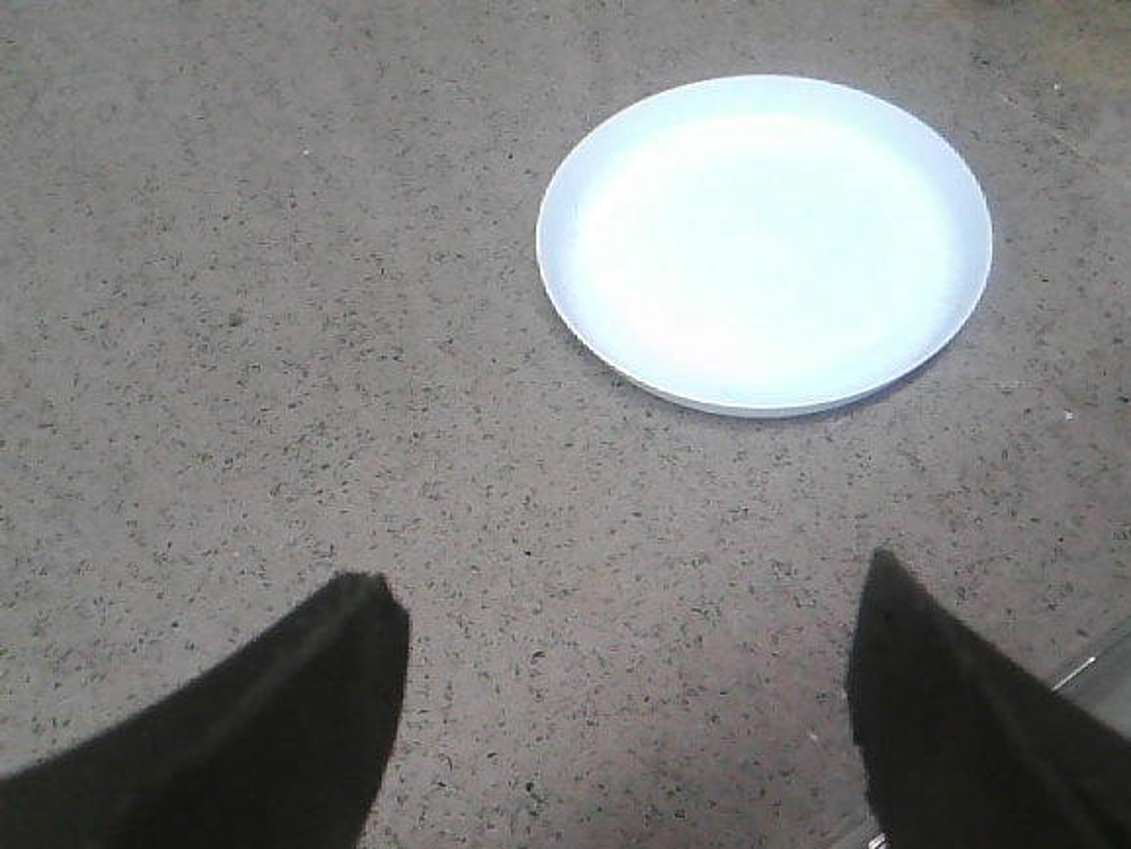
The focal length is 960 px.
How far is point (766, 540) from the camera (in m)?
0.336
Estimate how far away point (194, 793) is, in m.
0.074
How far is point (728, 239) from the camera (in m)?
0.409
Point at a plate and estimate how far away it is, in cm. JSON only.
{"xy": [764, 243], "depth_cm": 40.7}
